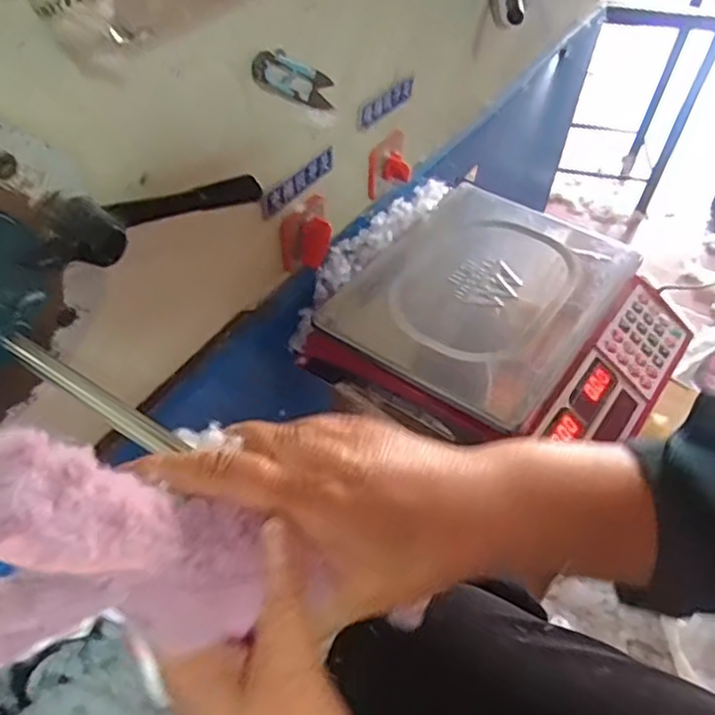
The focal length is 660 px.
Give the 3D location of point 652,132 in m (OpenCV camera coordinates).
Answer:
(0.719, -0.549, 1.606)

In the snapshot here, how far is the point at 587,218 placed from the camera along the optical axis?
164.5cm

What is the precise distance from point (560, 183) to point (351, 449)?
5.302ft

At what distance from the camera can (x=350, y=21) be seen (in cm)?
57.0

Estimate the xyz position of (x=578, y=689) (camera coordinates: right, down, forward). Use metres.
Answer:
(0.135, 0.204, 0.404)

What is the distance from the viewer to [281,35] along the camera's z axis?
19.49 inches

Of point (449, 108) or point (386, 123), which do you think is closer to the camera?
point (386, 123)

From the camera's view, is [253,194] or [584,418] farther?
[584,418]

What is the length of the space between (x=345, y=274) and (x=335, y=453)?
0.427 metres

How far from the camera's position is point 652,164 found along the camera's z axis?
63.48 inches

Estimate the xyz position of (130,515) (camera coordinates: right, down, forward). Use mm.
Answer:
(-76, 53, 221)

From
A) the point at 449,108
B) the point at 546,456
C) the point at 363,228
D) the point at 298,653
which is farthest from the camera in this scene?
the point at 449,108

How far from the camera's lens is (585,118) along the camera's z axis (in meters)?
2.330

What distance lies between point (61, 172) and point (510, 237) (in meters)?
0.482

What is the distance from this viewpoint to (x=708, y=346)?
1.176 metres

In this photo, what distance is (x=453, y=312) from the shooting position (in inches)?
25.32

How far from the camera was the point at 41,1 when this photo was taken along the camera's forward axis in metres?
0.325

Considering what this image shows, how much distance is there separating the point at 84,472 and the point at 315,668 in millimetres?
111

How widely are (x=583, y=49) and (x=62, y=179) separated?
1.342m

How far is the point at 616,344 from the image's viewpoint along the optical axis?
0.672 metres

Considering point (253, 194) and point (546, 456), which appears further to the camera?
point (253, 194)

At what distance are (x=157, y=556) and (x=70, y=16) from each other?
0.280m

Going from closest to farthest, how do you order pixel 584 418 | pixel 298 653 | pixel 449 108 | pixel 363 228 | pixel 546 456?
pixel 298 653
pixel 546 456
pixel 584 418
pixel 363 228
pixel 449 108
